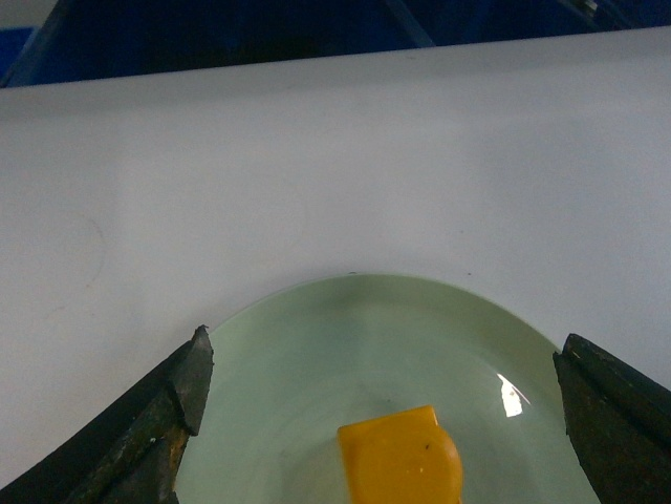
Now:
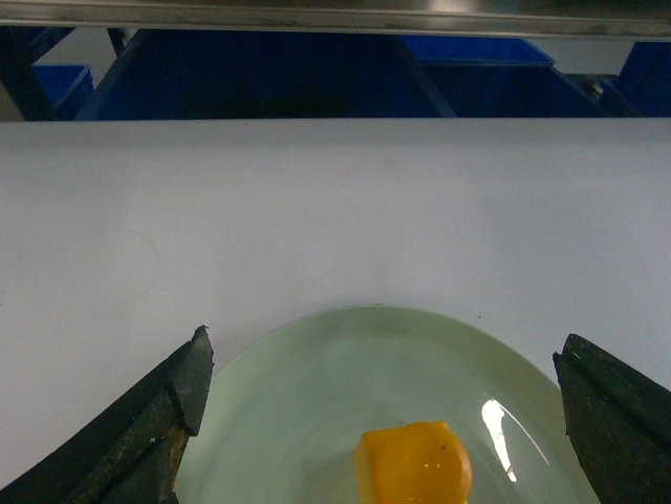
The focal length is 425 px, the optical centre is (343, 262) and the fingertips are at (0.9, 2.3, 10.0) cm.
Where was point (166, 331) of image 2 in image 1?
[119, 321]
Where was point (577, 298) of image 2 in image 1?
[579, 245]
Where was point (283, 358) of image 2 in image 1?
[251, 341]
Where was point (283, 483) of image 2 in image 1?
[261, 479]
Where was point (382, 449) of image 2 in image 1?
[360, 447]
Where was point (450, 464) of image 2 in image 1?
[435, 466]
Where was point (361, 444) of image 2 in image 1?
[337, 440]
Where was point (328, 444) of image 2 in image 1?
[308, 433]
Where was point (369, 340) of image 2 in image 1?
[348, 313]
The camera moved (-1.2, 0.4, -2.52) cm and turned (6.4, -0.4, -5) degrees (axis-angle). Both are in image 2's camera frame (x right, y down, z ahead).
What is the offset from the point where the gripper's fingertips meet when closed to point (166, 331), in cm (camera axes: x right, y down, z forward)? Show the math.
Same point in image 1: (119, 321)
Lens distortion: small
With the camera's turn undone = (119, 321) rotated by (-6.4, 0.4, 5) degrees = (112, 350)
Shift in x = 112 - 166 = -54 px
Pixels from centre = 112 - 343 = -231 px
Depth = (focal length * move right - pixels from centre * move ahead) / shift = (425 * (-1.2) - (-231) * (-2.52)) / (-54) = (-510 - 582.12) / (-54) = -1092.12 / (-54) = 20.2 cm
Right of the camera = (x - centre x) * depth / focal length = (166 - 343) * 20.2 / 425 = -8.4 cm
Down from the camera = (y - centre y) * depth / focal length = (331 - 262) * 20.2 / 425 = 3.3 cm
Offset = (right, down, depth) - fingertips = (-8.4, 3.3, 20.2) - (0.9, 2.3, 10.0) = (-9.3, 1.0, 10.2) cm
Between the fingers? no
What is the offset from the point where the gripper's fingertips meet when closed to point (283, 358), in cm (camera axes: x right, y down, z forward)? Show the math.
Same point in image 1: (251, 341)
Lens distortion: small
With the camera's turn undone = (251, 341) rotated by (-6.4, 0.4, 5) degrees = (243, 383)
Shift in x = 243 - 283 = -40 px
Pixels from centre = 243 - 343 = -100 px
Depth = (focal length * move right - pixels from centre * move ahead) / shift = (425 * (-1.2) - (-100) * (-2.52)) / (-40) = (-510 - 252) / (-40) = -762 / (-40) = 19.1 cm
Right of the camera = (x - centre x) * depth / focal length = (283 - 343) * 19.1 / 425 = -2.7 cm
Down from the camera = (y - centre y) * depth / focal length = (358 - 262) * 19.1 / 425 = 4.3 cm
Offset = (right, down, depth) - fingertips = (-2.7, 4.3, 19.1) - (0.9, 2.3, 10.0) = (-3.6, 2.0, 9.1) cm
Between the fingers? no
